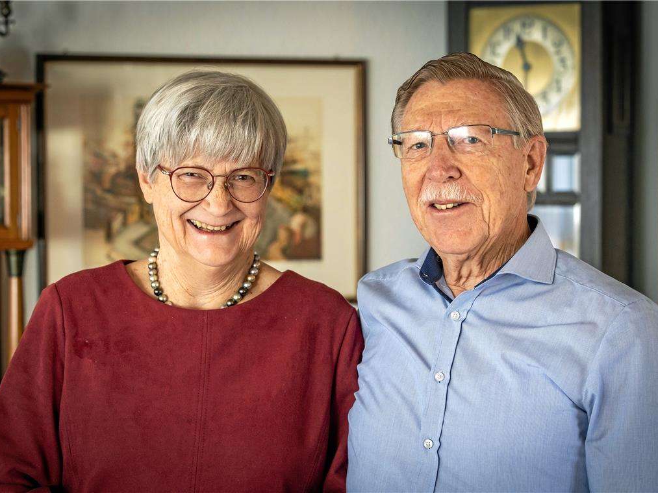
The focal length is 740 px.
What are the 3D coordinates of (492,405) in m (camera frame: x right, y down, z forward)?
(0.28, 0.27, 1.26)

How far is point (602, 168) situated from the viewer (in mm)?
2620

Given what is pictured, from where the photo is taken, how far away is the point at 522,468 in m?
1.23

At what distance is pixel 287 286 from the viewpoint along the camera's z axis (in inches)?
61.6

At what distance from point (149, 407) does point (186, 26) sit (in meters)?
2.08

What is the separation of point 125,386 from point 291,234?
177 centimetres

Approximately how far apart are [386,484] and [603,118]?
6.12 feet

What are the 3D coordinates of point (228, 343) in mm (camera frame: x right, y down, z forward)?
(-199, 193, 1475)

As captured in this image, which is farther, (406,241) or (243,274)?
(406,241)

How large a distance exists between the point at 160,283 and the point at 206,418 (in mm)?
310

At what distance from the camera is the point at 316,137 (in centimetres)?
316

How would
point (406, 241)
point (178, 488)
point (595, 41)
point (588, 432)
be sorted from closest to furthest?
point (588, 432) → point (178, 488) → point (595, 41) → point (406, 241)

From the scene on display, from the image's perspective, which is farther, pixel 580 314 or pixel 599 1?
pixel 599 1

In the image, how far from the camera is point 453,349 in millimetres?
1323

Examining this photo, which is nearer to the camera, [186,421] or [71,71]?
[186,421]

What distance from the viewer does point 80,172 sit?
10.0 ft

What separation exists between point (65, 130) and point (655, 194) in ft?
7.60

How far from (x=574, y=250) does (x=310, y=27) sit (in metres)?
1.43

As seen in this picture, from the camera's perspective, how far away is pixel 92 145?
305cm

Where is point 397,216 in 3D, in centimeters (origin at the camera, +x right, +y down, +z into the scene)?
(30, -13, 320)

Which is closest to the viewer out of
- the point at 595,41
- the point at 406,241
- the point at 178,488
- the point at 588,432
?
the point at 588,432

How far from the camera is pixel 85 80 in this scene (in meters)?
3.05

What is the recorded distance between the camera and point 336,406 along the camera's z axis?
4.98 ft
